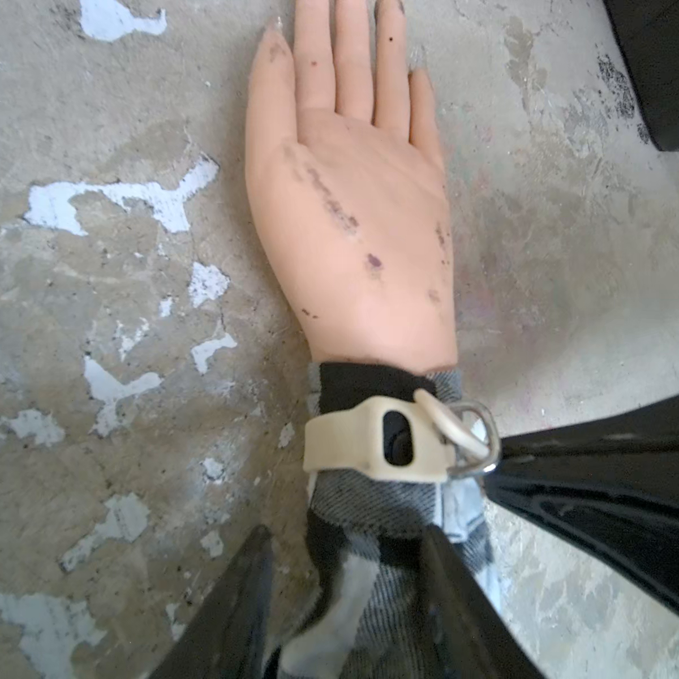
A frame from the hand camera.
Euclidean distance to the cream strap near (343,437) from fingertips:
1 inch.
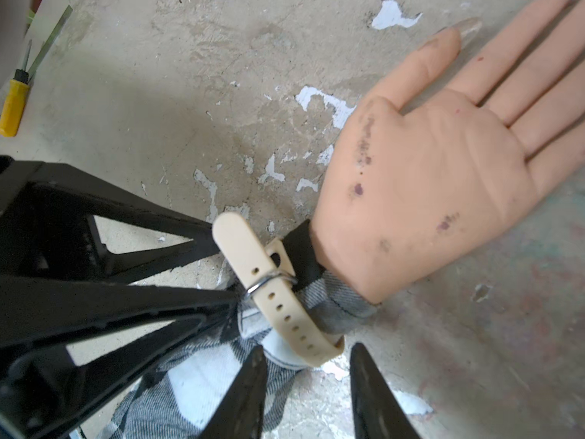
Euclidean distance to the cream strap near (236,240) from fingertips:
2 inches.
